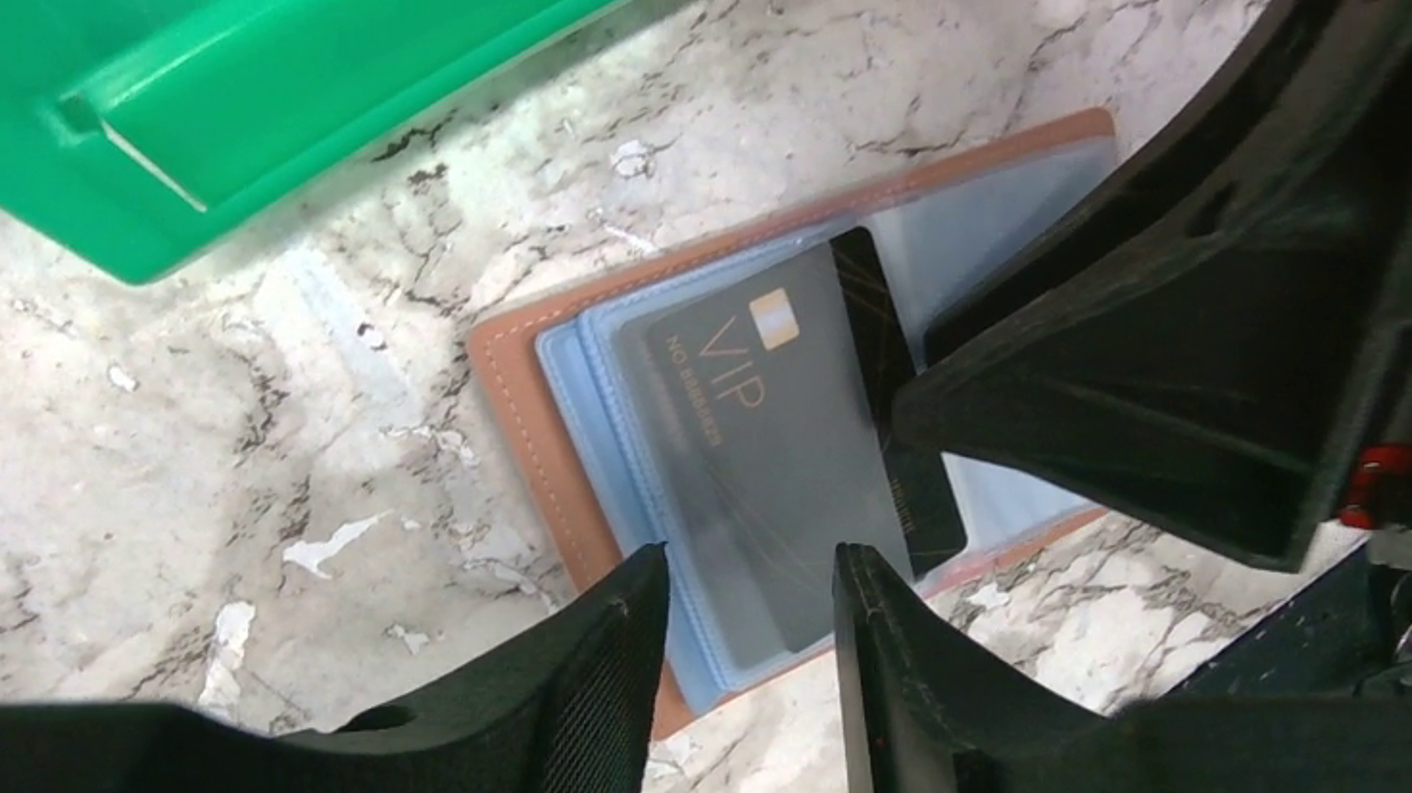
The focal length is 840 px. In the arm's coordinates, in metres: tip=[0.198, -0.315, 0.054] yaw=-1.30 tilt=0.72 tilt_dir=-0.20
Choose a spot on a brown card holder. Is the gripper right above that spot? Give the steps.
Brown card holder: pixel (504, 360)
Going straight down, the gripper lands at: (700, 509)
Gap right in the picture ≈ -0.037 m
Gap up in the picture ≈ 0.033 m
Picture right, in the arm's axes = (cos(yaw), sin(yaw)) = (cos(-1.30), sin(-1.30)) = (0.267, -0.964)
Picture up, in the arm's axes = (-sin(yaw), cos(yaw)) = (0.964, 0.267)
Move = gap right * picture right + gap up * picture up = -0.037 * (0.267, -0.964) + 0.033 * (0.964, 0.267) = (0.022, 0.044) m
New position = tip + move = (0.198, -0.315) + (0.022, 0.044) = (0.220, -0.271) m
Length of the move = sqrt(0.022^2 + 0.044^2) = 0.049 m
Lined up (within 0.02 m)? 0.049 >= 0.02, so no
